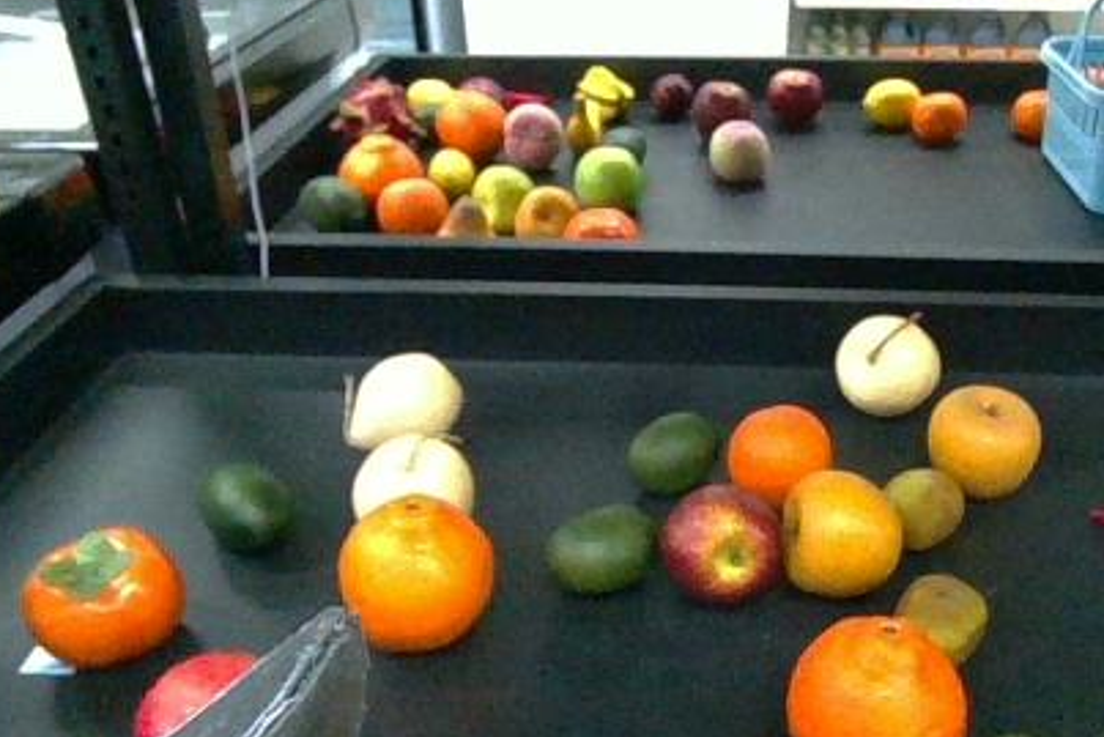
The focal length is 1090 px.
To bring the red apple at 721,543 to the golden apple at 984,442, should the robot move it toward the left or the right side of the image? Right.
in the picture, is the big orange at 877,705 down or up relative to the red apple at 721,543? Down.
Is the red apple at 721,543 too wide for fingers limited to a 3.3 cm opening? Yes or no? Yes.
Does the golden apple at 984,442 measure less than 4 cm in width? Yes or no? No.
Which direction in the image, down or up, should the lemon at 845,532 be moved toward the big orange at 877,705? Down.
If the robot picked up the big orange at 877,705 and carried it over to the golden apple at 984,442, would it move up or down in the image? Up.
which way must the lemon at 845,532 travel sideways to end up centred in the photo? Left.
